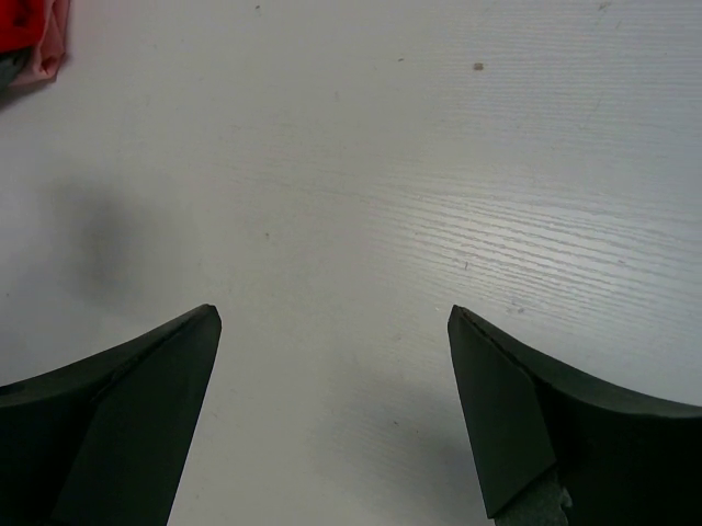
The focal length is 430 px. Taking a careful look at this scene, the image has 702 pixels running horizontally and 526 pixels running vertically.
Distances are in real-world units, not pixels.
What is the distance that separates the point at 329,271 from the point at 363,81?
5.47 inches

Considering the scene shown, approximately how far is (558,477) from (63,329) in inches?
18.82

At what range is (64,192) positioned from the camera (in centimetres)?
45.2

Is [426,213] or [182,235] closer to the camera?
[426,213]

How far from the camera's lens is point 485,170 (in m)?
0.263

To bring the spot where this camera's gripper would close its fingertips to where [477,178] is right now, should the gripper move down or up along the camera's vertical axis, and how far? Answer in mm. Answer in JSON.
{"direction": "up", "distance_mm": 73}

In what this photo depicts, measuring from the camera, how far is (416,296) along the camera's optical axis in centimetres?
27.2

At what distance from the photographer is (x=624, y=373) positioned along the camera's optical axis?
0.717 ft

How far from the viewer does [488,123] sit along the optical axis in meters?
0.266

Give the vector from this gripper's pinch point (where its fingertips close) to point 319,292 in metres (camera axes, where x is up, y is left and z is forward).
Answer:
(0.001, 0.016, 0.153)

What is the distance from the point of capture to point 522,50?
26.2cm

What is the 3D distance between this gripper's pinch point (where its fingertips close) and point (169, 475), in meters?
0.067

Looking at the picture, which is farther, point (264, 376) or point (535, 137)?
point (264, 376)

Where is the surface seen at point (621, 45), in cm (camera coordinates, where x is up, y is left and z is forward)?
(12.6, -15.1, 23.8)

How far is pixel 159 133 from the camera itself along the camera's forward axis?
39.8cm

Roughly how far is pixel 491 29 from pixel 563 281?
0.166 metres

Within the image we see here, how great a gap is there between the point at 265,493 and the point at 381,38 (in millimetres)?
334

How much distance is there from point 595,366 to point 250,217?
0.254 meters

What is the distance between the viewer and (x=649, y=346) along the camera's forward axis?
0.706 feet

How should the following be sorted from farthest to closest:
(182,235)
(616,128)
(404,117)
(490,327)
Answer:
(182,235)
(404,117)
(616,128)
(490,327)

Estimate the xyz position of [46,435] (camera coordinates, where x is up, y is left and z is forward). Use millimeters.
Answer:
(-26, 48, 66)

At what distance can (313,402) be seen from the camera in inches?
11.59

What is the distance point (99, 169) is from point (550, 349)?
438 mm

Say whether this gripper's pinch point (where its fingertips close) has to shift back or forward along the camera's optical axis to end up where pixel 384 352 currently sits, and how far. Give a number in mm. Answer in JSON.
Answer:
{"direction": "forward", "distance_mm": 127}

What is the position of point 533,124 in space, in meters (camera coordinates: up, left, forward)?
(0.086, -0.108, 0.254)

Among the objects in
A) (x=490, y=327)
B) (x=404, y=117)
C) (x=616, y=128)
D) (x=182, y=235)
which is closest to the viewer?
(x=490, y=327)

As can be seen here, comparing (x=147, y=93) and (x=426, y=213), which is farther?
(x=147, y=93)
